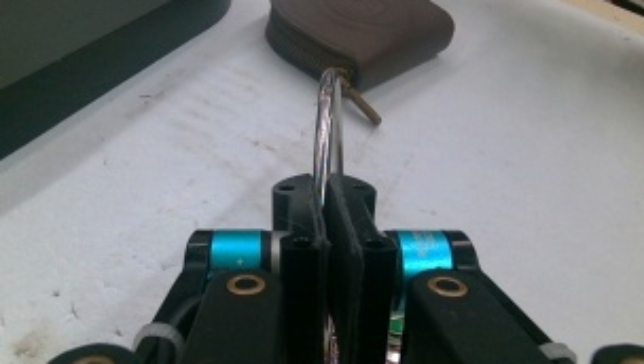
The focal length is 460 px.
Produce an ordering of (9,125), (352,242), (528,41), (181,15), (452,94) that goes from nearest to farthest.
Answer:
(352,242) → (9,125) → (181,15) → (452,94) → (528,41)

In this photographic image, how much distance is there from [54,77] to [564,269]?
0.764 feet

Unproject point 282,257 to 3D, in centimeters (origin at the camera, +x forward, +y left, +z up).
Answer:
(8.5, 0.7, -1.4)

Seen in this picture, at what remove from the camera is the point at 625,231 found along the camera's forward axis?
0.793 ft

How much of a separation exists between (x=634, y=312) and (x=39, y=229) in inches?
9.57

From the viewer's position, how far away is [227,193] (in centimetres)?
19.1

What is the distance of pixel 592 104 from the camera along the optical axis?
32.5 centimetres

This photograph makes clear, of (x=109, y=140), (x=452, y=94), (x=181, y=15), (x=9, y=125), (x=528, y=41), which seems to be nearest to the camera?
(x=9, y=125)

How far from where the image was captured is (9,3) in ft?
0.80

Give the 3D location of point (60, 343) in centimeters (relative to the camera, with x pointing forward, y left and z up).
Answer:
(13.2, 8.1, -5.0)

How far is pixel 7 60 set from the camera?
21.2cm

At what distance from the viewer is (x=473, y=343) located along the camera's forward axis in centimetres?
6.2

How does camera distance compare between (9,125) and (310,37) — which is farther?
(310,37)

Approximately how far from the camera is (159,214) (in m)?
0.17

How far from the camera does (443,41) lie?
300 millimetres

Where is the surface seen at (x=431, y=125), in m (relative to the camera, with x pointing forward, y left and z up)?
(0.262, -0.059, 0.030)

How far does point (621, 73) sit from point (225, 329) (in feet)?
1.33

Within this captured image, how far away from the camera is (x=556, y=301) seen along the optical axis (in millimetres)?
197

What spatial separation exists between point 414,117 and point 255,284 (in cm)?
20.7

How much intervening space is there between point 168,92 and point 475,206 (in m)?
0.16

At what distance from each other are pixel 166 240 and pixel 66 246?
0.04 metres

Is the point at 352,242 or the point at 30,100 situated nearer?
the point at 352,242

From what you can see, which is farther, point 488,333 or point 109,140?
point 109,140
